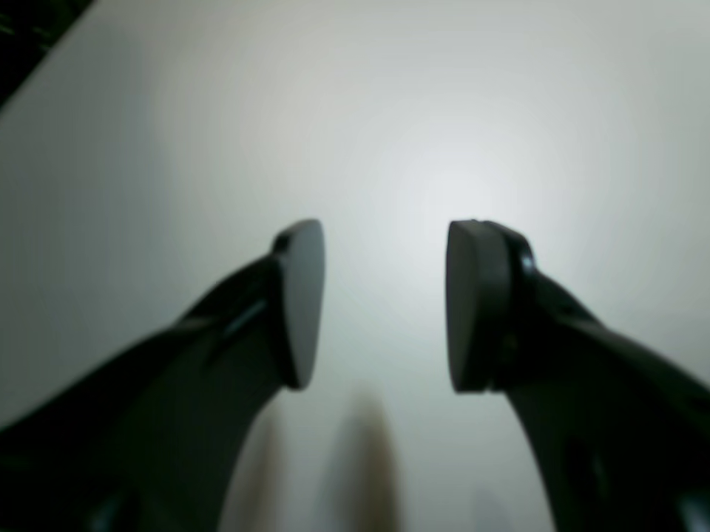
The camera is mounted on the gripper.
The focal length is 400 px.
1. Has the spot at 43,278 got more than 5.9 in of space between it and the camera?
Yep.
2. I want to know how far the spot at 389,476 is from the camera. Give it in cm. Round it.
Maybe 19 cm.
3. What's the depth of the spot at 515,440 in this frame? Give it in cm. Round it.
Roughly 19 cm from the viewpoint.
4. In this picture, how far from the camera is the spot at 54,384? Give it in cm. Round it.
22 cm, roughly.
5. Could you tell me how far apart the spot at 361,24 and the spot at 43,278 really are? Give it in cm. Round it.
Around 24 cm.
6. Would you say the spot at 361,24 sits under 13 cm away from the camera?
Nope.
